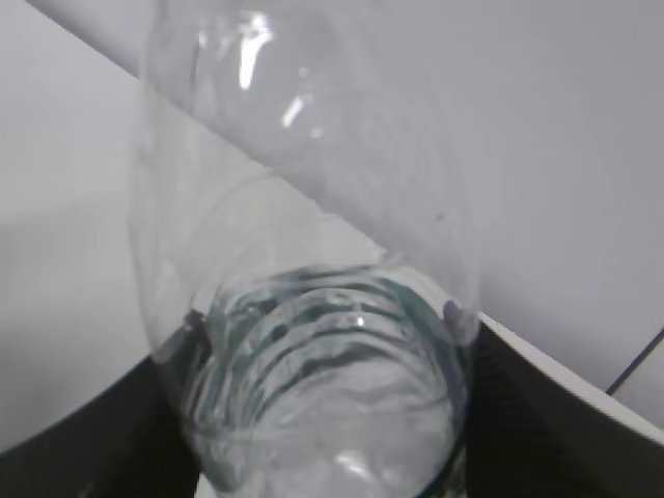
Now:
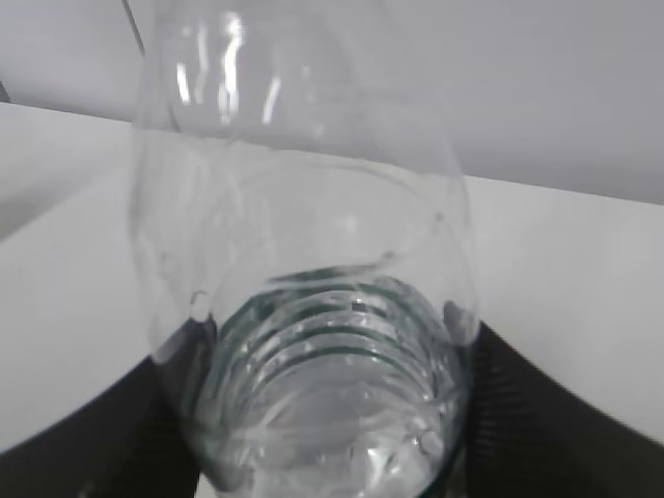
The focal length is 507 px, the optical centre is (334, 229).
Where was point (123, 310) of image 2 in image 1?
[112, 322]
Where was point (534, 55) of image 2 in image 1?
[528, 219]
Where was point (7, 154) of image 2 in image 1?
[1, 84]
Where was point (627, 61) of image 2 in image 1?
[595, 256]
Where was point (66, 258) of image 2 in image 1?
[58, 241]
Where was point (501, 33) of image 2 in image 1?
[508, 192]
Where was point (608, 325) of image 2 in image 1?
hidden
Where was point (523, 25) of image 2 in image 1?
[528, 195]
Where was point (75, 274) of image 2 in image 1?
[66, 263]
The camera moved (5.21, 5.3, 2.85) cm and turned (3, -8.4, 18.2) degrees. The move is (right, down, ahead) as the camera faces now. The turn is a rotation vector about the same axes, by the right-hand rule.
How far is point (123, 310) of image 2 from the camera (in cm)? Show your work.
Match in image 1: (112, 322)
Lens distortion: small
Without the rotation = (112, 322) rotated by (-3, 8.4, -18.2) degrees = (234, 396)
Parallax in x = 234 - 123 = 111 px
Pixels from centre = 234 - 334 = -100 px
Depth = (focal length × move right - pixels from centre × move ahead) / parallax = (507 × 5.21 - (-100) × 2.85) / 111 = (2641.47 - (-285)) / 111 = 2926.47 / 111 = 26.4 cm
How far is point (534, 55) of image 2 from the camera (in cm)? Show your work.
Match in image 1: (528, 219)
Lens distortion: small
Without the rotation = (528, 219) rotated by (-3, 8.4, -18.2) degrees = (607, 169)
Parallax in y = 169 - 55 = 114 px
Pixels from centre = 169 - 229 = -60 px
Depth = (focal length × move down - pixels from centre × move ahead) / parallax = (507 × 5.3 - (-60) × 2.85) / 114 = (2687.1 - (-171)) / 114 = 2858.1 / 114 = 25.1 cm
